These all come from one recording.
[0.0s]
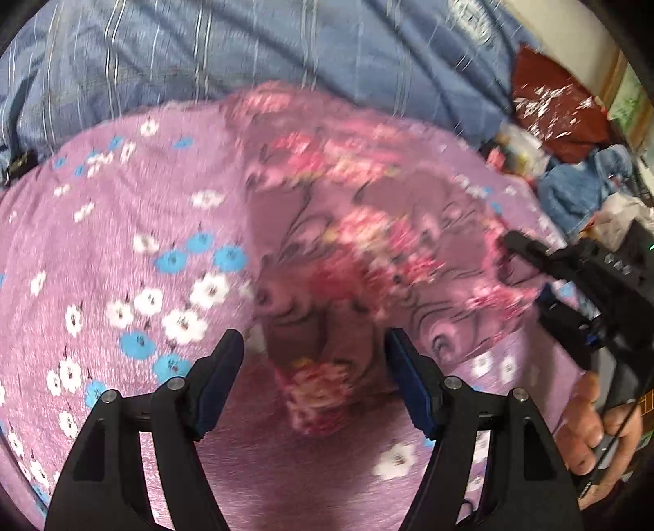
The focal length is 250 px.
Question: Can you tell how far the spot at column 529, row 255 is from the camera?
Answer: Around 136 mm

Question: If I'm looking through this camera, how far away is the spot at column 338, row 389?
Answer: Around 104 mm

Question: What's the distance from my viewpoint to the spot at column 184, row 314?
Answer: Around 146 mm

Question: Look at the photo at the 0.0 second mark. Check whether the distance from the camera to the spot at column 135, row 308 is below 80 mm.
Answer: Nope

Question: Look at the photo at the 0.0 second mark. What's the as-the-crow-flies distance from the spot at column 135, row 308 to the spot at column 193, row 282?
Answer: Around 47 mm

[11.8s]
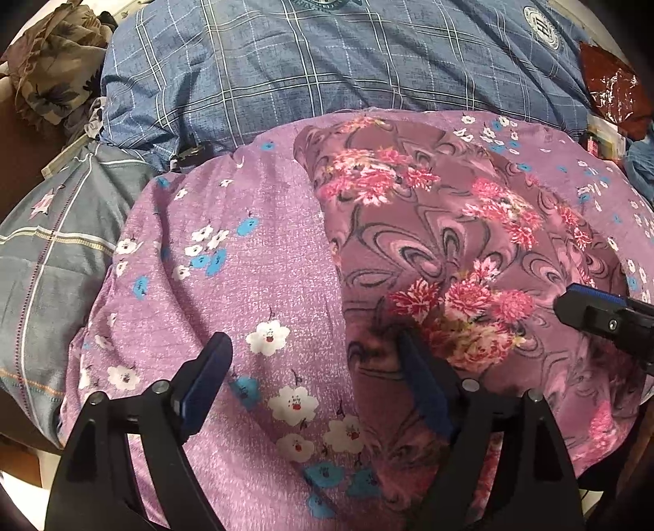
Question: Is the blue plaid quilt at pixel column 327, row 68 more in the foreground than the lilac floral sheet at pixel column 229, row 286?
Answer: Nope

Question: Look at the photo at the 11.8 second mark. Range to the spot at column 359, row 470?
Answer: Around 100 mm

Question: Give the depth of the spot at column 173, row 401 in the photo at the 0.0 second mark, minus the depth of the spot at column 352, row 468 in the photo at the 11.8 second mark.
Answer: -40 mm

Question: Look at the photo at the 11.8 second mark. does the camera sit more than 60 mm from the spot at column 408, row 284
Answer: Yep

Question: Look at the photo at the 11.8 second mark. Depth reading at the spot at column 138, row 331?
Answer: Around 179 mm

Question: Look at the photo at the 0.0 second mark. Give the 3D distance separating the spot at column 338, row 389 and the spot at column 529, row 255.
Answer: Around 164 mm

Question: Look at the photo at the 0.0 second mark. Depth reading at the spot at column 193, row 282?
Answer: Around 158 mm

